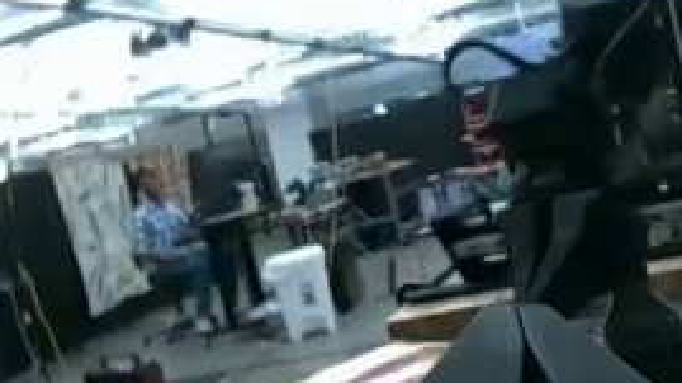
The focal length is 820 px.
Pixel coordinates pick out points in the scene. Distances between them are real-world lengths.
- distance from pixel (178, 196) to pixel (280, 290): 2.8 feet
- camera-to-pixel (262, 338) distance: 17.6 feet
- pixel (280, 211) range from camera: 17.5 feet
